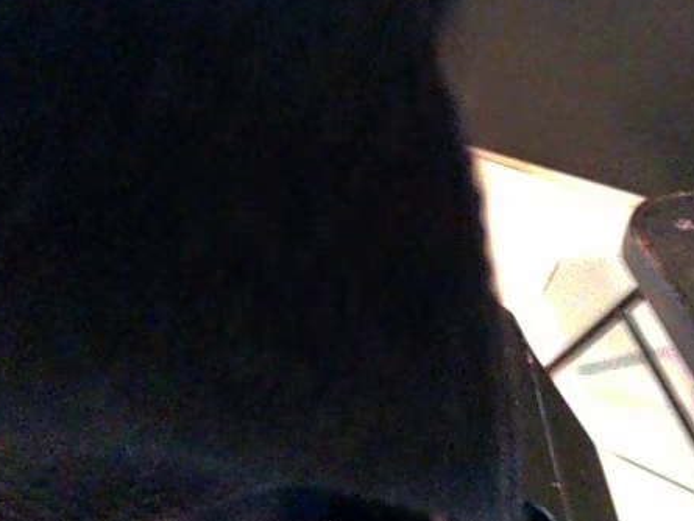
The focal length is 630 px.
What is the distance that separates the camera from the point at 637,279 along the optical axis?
582 mm

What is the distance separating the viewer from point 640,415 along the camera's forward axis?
82.0 centimetres

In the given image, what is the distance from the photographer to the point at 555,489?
0.228 ft

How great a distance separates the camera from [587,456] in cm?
7.6
